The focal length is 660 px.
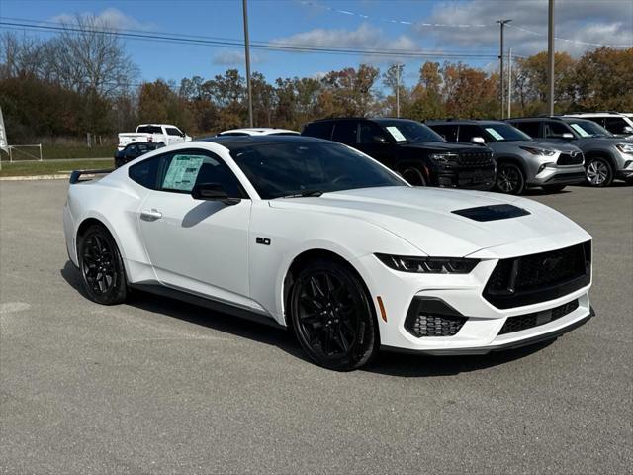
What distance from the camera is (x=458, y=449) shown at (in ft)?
10.6

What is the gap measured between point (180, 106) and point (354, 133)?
199 feet

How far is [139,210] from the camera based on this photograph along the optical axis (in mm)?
5625

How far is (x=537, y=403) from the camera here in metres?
3.74

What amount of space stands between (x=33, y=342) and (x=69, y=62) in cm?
6106

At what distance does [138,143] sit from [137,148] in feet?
3.41

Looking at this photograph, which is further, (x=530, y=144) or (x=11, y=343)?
(x=530, y=144)

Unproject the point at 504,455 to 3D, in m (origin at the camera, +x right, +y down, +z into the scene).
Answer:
(0.90, 1.04, 3.15)

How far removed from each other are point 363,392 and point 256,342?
1.27 metres

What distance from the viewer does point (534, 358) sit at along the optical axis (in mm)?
4426

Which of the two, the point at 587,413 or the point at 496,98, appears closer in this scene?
the point at 587,413

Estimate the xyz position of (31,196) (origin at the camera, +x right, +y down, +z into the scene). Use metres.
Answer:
(-7.28, -1.05, 16.88)

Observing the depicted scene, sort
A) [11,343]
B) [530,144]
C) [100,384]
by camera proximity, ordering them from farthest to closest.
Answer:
[530,144], [11,343], [100,384]

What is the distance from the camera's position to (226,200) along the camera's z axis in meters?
4.85

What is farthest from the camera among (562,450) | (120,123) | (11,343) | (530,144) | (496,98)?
(496,98)

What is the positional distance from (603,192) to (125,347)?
13.8 metres

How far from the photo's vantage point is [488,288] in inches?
149

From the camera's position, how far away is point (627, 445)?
10.6 feet

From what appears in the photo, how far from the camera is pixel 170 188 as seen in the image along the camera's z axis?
5543 mm

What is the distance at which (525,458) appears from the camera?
3.12 m

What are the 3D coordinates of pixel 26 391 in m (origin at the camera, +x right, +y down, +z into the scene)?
(-1.81, 0.96, 4.13)

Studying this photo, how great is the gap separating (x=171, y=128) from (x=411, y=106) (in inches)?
1459

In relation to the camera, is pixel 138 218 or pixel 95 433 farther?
pixel 138 218
